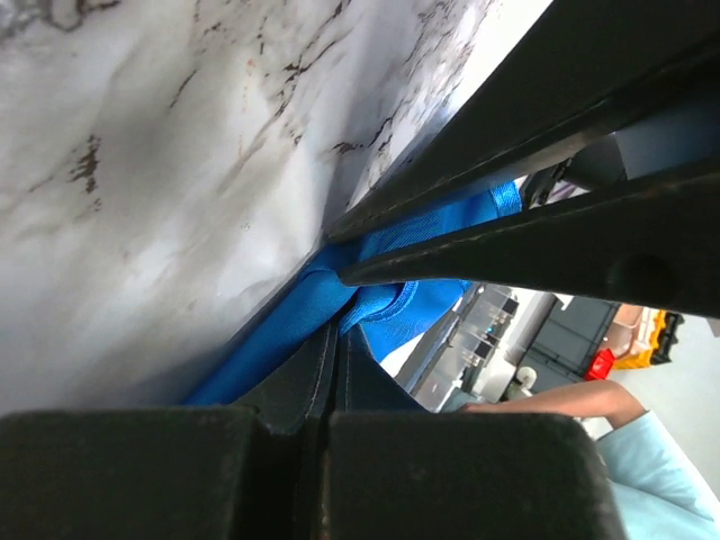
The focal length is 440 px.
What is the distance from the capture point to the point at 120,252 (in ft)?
0.23

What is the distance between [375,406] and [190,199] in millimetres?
49

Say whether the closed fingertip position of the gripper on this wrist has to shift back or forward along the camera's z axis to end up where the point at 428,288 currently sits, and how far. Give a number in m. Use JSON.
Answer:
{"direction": "forward", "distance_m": 0.018}

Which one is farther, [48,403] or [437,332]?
[437,332]

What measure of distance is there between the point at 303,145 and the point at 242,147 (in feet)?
0.06

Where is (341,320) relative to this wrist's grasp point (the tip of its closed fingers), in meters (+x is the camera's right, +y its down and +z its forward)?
(0.000, -0.005, -0.016)

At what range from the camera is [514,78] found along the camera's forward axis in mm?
69

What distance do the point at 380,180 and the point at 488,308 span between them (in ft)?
1.90

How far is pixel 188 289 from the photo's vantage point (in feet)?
0.29

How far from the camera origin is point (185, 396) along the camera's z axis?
107 mm

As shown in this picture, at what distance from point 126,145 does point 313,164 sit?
0.156 ft

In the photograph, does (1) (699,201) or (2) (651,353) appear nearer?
(1) (699,201)

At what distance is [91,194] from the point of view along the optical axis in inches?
2.42

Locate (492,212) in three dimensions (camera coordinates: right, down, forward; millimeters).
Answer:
(43, -21, 147)

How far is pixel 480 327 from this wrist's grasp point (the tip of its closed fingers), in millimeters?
632

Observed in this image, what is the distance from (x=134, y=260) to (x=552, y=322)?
239.4 cm

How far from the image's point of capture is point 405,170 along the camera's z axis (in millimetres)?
95

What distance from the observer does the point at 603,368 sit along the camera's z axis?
2109mm

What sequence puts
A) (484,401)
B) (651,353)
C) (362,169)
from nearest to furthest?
(362,169), (484,401), (651,353)

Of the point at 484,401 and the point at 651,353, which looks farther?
the point at 651,353

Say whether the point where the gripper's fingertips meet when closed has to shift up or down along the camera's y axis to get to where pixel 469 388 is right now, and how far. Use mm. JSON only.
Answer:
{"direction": "down", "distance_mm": 255}

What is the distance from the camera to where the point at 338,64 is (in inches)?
3.65

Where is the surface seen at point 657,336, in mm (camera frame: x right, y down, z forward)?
(1481, 310, 2192)

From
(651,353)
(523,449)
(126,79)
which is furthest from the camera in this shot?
(651,353)

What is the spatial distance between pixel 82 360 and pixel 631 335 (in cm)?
244.2

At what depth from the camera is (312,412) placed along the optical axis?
0.241 ft

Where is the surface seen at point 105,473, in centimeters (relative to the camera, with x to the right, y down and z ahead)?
(-1.8, 1.4, 3.1)
